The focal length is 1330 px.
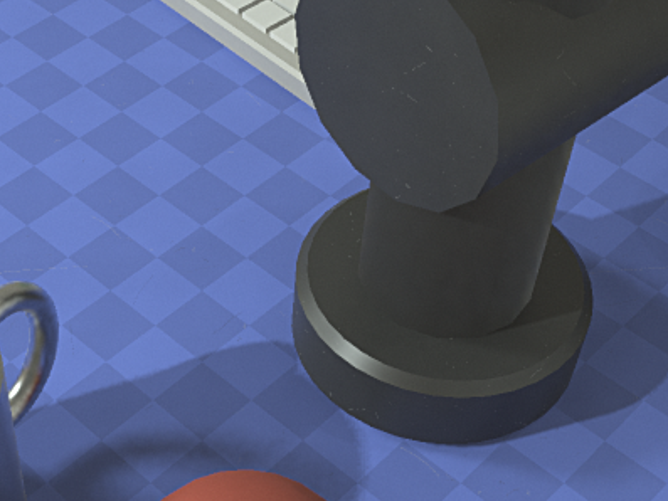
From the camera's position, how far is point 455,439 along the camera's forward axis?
470mm

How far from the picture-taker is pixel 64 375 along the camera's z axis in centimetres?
48.4

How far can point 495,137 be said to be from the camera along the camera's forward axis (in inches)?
14.26

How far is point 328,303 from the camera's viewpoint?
47.2 centimetres

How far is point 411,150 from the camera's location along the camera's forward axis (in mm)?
392
